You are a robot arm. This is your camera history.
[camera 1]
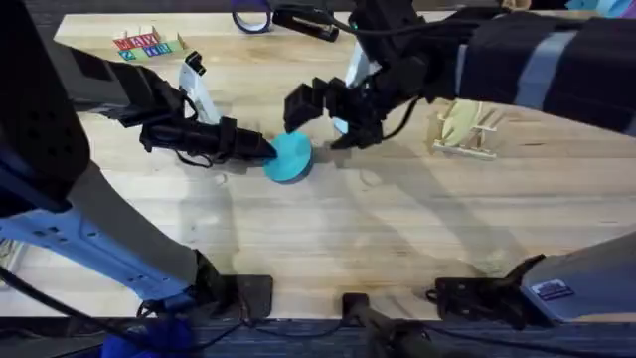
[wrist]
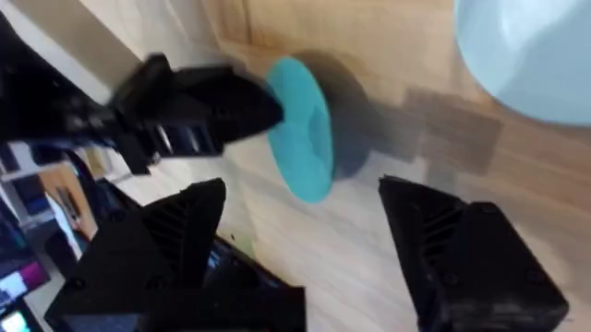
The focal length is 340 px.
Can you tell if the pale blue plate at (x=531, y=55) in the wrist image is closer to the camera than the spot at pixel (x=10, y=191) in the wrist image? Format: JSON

{"result": true}

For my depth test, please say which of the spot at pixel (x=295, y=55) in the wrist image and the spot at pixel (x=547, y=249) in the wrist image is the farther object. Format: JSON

{"result": "spot at pixel (x=295, y=55) in the wrist image"}

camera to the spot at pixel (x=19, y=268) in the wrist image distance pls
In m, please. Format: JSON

{"result_m": 1.753}

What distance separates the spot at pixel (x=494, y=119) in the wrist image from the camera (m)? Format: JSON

{"result_m": 0.198}

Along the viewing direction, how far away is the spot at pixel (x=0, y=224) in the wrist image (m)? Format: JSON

{"result_m": 1.628}

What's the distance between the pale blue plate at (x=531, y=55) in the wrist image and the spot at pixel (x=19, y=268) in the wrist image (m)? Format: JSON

{"result_m": 2.312}

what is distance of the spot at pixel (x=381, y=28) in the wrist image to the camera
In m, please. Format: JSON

{"result_m": 0.217}

